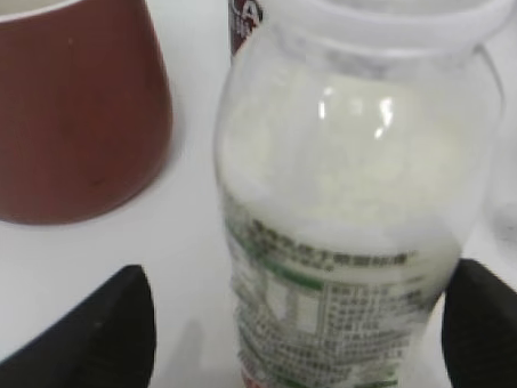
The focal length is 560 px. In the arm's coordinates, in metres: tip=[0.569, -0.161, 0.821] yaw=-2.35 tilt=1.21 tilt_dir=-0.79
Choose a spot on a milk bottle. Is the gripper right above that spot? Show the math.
Milk bottle: at (352, 226)
Going straight down, the gripper lands at: (302, 310)
Gap right in the image ≈ 0.006 m
Gap up in the image ≈ -0.008 m (as if seen from straight overhead; perspective puts the point's pixel above the landing spot)
Image right, in the arm's axes = (cos(yaw), sin(yaw)) = (cos(-2.35), sin(-2.35)) = (-0.703, -0.711)
Image up, in the arm's axes = (-sin(yaw), cos(yaw)) = (0.711, -0.703)
Move = gap right · image right + gap up · image up = 0.006 · (-0.703, -0.711) + (-0.008) · (0.711, -0.703) = (-0.010, 0.001) m
Target = tip + move = (0.569, -0.161) + (-0.010, 0.001) = (0.559, -0.160) m
Length of the move = √((-0.010)² + 0.001²) = 0.010 m
Lined up (within 0.02 m)? 0.010 < 0.02, so yes
